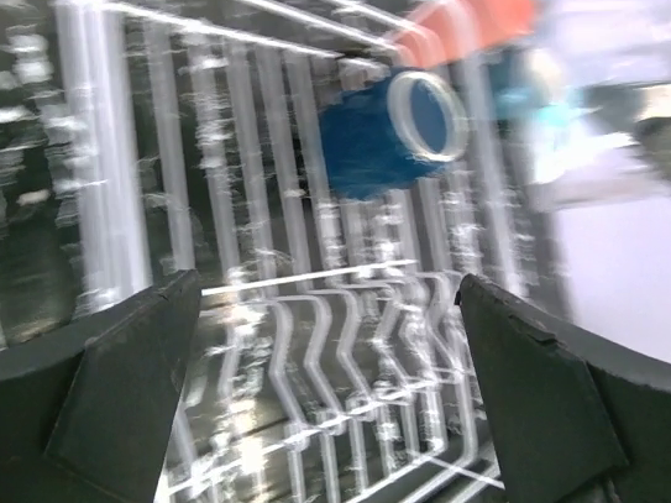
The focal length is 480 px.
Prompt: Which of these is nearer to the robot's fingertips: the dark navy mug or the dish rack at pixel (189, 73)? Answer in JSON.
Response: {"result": "dark navy mug"}

